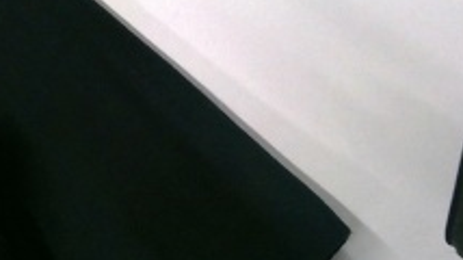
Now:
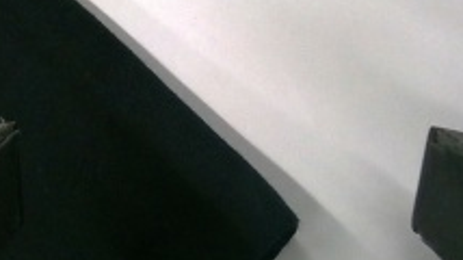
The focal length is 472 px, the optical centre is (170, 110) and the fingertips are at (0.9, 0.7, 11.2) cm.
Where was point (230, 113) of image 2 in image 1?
[285, 147]
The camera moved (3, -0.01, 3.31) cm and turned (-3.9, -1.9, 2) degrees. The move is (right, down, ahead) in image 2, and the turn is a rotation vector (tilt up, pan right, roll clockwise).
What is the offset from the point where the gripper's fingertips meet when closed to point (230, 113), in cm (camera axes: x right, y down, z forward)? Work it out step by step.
Same point in image 1: (285, 147)
Lens distortion: small
Without the rotation = (285, 147) rotated by (3.9, 1.9, -2) degrees = (302, 111)
Disparity in x = 302 − 230 = 72 px
Pixels from centre = 302 − 170 = 132 px
Depth = (focal length × move right − pixels from centre × move ahead) ÷ disparity = (472 × 3 − 132 × 3.31) ÷ 72 = (1416 − 436.92) ÷ 72 = 979.08 ÷ 72 = 13.6 cm
Right of the camera = (x − centre x) × depth ÷ focal length = (230 − 170) × 13.6 ÷ 472 = 1.7 cm
Down from the camera = (y − centre y) × depth ÷ focal length = (113 − 110) × 13.6 ÷ 472 = 0.1 cm
From the fingertips = (right, down, depth) − fingertips = (1.7, 0.1, 13.6) − (0.9, 0.7, 11.2) = (0.8, -0.6, 2.4) cm
Would closing now pinch that exact spot? no
